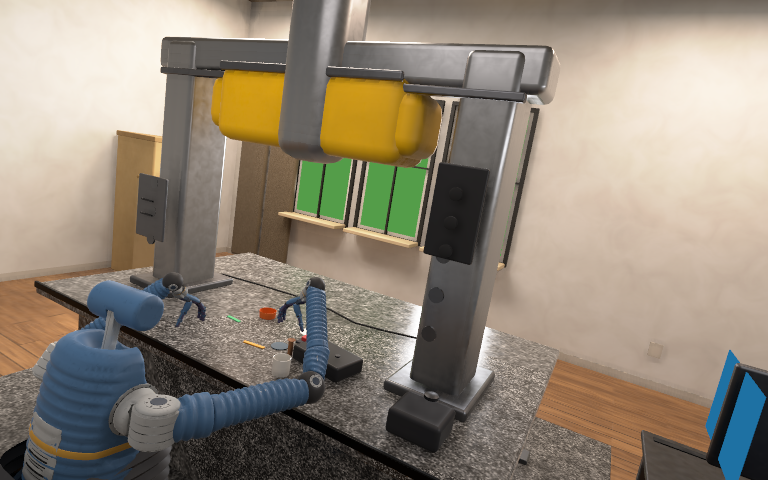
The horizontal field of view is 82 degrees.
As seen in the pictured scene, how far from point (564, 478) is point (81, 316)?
10.903 feet

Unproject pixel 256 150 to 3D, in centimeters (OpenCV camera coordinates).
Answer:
(-197.7, -138.8, 686.1)

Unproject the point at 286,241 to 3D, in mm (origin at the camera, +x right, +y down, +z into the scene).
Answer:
(-1485, 23, 6740)

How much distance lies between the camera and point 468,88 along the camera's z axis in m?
1.910

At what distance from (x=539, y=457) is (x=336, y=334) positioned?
180.0 cm

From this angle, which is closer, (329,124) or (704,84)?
(329,124)

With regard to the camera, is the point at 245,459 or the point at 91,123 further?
the point at 91,123

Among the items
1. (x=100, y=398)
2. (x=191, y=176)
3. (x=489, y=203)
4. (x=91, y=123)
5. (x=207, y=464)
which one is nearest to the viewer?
(x=100, y=398)

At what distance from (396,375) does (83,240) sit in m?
5.028

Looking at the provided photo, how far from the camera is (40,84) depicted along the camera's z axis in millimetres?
4710

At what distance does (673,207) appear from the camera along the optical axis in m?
4.514

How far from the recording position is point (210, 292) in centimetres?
304.6

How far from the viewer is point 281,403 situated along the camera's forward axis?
4.897 feet

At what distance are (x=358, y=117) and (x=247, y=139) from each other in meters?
0.764

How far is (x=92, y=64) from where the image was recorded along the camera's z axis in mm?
5105

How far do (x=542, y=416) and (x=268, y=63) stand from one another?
346.7 cm

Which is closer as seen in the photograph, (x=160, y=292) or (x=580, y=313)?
(x=160, y=292)

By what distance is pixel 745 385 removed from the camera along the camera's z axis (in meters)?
1.688

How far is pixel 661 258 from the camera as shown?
4.598 metres

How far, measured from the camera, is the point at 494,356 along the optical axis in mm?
2734

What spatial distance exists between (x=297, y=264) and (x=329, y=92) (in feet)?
16.084

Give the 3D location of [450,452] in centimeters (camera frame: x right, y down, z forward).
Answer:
(26.0, 82.9, 172.7)

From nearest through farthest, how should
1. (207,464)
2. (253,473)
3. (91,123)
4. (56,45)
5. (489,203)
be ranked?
(489,203)
(253,473)
(207,464)
(56,45)
(91,123)
